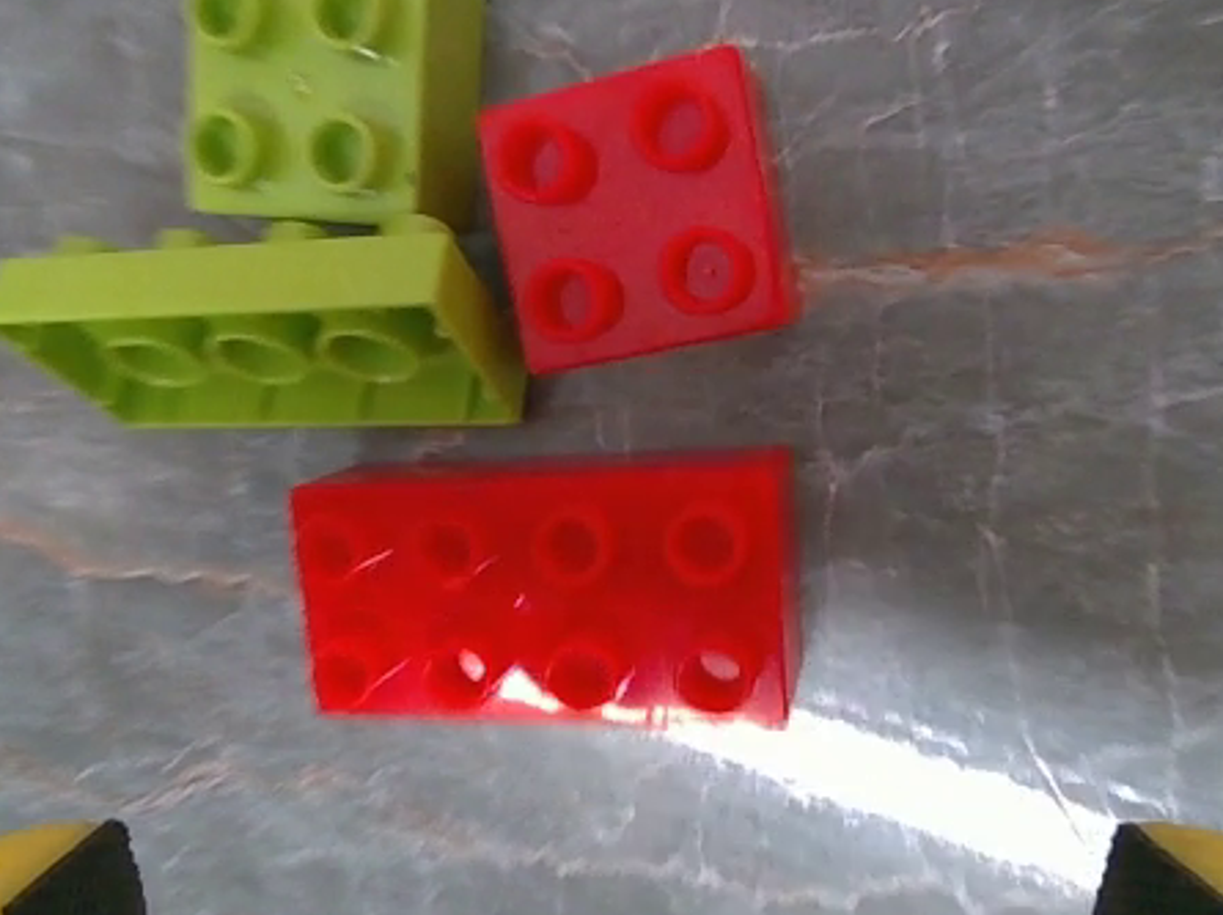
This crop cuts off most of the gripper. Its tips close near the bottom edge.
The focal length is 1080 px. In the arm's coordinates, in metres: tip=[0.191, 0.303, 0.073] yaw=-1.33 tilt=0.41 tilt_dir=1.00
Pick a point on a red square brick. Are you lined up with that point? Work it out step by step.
Red square brick: pixel (636, 212)
Spot straight below the gripper: (706, 716)
Gap right in the picture ≈ -0.009 m
Gap up in the picture ≈ 0.059 m
Picture right, in the arm's axes = (cos(yaw), sin(yaw)) = (cos(-1.33), sin(-1.33)) = (0.238, -0.971)
Picture up, in the arm's axes = (-sin(yaw), cos(yaw)) = (0.971, 0.238)
Move = gap right × picture right + gap up × picture up = -0.009 × (0.238, -0.971) + 0.059 × (0.971, 0.238) = (0.055, 0.023) m
New position = tip + move = (0.191, 0.303) + (0.055, 0.023) = (0.246, 0.326) m
Distance to move = √(0.055² + 0.023²) = 0.060 m
Lined up (within 0.02 m)? 0.060 ≥ 0.02, so no
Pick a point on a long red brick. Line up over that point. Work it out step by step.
Long red brick: pixel (551, 586)
Spot straight below the gripper: (706, 716)
Gap right in the picture ≈ -0.020 m
Gap up in the picture ≈ 0.015 m
Picture right, in the arm's axes = (cos(yaw), sin(yaw)) = (cos(-1.33), sin(-1.33)) = (0.238, -0.971)
Picture up, in the arm's axes = (-sin(yaw), cos(yaw)) = (0.971, 0.238)
Move = gap right × picture right + gap up × picture up = -0.020 × (0.238, -0.971) + 0.015 × (0.971, 0.238) = (0.010, 0.023) m
New position = tip + move = (0.191, 0.303) + (0.010, 0.023) = (0.201, 0.326) m
Distance to move = √(0.010² + 0.023²) = 0.025 m
Lined up to begin with (within 0.02 m)? 0.025 ≥ 0.02, so no
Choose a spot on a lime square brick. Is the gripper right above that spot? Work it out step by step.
Lime square brick: pixel (331, 81)
Spot straight below the gripper: (706, 716)
Gap right in the picture ≈ -0.047 m
Gap up in the picture ≈ 0.075 m
Picture right, in the arm's axes = (cos(yaw), sin(yaw)) = (cos(-1.33), sin(-1.33)) = (0.238, -0.971)
Picture up, in the arm's axes = (-sin(yaw), cos(yaw)) = (0.971, 0.238)
Move = gap right × picture right + gap up × picture up = -0.047 × (0.238, -0.971) + 0.075 × (0.971, 0.238) = (0.062, 0.063) m
New position = tip + move = (0.191, 0.303) + (0.062, 0.063) = (0.253, 0.366) m
Distance to move = √(0.062² + 0.063²) = 0.088 m
Lined up (within 0.02 m)? 0.088 ≥ 0.02, so no
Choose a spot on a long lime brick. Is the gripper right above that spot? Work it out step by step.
Long lime brick: pixel (259, 325)
Spot straight below the gripper: (706, 716)
Gap right in the picture ≈ -0.055 m
Gap up in the picture ≈ 0.047 m
Picture right, in the arm's axes = (cos(yaw), sin(yaw)) = (cos(-1.33), sin(-1.33)) = (0.238, -0.971)
Picture up, in the arm's axes = (-sin(yaw), cos(yaw)) = (0.971, 0.238)
Move = gap right × picture right + gap up × picture up = -0.055 × (0.238, -0.971) + 0.047 × (0.971, 0.238) = (0.033, 0.065) m
New position = tip + move = (0.191, 0.303) + (0.033, 0.065) = (0.224, 0.368) m
Distance to move = √(0.033² + 0.065²) = 0.073 m
Lined up (within 0.02 m)? 0.073 ≥ 0.02, so no
